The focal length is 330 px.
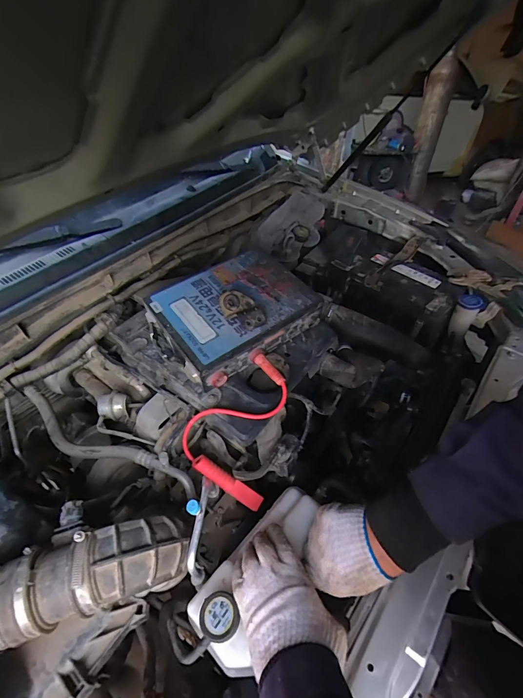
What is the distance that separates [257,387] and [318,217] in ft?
1.85

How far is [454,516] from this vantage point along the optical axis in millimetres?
361

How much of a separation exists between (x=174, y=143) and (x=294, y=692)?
0.79 m

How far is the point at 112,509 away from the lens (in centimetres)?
59.2

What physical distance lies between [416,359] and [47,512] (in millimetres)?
755

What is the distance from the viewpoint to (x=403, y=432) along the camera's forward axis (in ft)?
2.09

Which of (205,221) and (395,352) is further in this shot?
(205,221)

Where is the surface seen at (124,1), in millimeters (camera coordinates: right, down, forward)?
(-116, -294, 280)

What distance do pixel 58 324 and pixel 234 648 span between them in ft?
1.96

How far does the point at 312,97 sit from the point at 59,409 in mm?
1002

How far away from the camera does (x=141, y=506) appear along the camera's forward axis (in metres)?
0.59

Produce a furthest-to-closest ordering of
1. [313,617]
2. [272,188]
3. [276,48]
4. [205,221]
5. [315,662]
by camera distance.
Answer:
1. [272,188]
2. [205,221]
3. [276,48]
4. [313,617]
5. [315,662]

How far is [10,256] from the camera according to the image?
0.66 m

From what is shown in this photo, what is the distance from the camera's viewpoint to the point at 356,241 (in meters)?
0.83

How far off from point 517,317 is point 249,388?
0.60m

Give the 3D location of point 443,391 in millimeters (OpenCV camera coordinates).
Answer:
(353, 83, 642)

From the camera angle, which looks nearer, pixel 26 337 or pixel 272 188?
pixel 26 337

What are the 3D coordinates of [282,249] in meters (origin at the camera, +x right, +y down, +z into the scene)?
(0.059, -0.283, 0.942)

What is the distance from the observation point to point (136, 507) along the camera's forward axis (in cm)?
59.1

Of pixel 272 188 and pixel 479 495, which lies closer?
pixel 479 495

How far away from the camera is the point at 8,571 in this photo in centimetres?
39.0

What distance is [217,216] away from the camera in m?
0.86

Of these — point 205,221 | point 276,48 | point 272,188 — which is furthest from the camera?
point 272,188
